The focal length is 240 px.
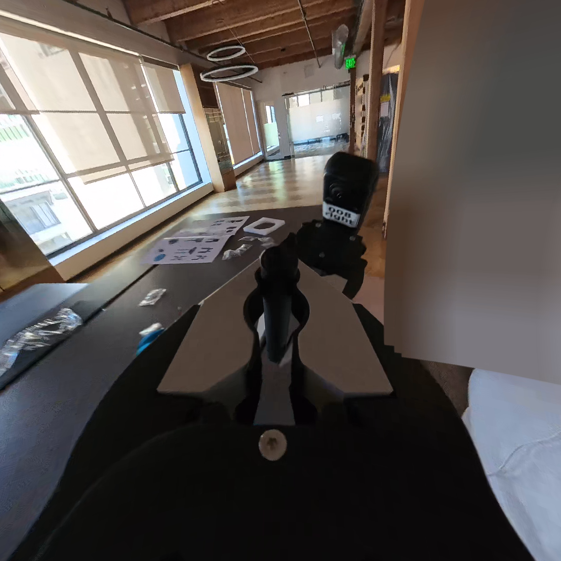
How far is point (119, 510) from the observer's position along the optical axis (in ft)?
0.137

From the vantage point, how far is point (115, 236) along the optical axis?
3.761 metres

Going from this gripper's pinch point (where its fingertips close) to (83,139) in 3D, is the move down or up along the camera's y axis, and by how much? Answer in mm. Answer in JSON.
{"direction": "up", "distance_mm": 2129}

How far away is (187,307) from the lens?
55.6cm

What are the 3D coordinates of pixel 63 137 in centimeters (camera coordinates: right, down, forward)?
(-306.1, -202.5, 332.5)

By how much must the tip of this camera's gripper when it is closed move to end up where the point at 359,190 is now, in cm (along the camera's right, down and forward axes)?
(6.7, -6.1, 4.5)

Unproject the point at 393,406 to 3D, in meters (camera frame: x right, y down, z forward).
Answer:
(0.029, 0.033, 0.061)

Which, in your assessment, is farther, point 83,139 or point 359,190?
point 83,139

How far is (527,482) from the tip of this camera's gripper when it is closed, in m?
0.238

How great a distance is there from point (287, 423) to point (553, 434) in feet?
0.803

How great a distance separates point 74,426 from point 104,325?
247 mm

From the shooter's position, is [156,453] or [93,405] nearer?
[156,453]

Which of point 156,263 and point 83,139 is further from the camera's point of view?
point 83,139

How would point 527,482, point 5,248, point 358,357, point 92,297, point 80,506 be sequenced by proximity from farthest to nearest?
point 5,248, point 92,297, point 527,482, point 358,357, point 80,506

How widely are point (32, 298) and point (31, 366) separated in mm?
1578

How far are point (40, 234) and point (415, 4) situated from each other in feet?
15.474

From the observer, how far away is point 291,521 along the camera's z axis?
4.0 centimetres

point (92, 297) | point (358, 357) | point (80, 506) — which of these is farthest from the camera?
point (92, 297)

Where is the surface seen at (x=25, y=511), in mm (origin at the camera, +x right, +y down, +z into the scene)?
(-289, 262, 266)

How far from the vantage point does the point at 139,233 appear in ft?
13.865

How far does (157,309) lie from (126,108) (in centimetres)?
549.5

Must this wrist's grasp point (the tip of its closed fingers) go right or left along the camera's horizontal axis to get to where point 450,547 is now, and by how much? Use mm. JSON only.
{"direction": "right", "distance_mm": 28}

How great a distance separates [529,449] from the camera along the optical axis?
168mm

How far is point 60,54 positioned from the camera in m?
3.238

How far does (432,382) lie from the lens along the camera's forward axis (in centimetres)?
6.6

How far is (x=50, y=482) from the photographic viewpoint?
28.7 centimetres

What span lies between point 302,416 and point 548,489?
0.723ft
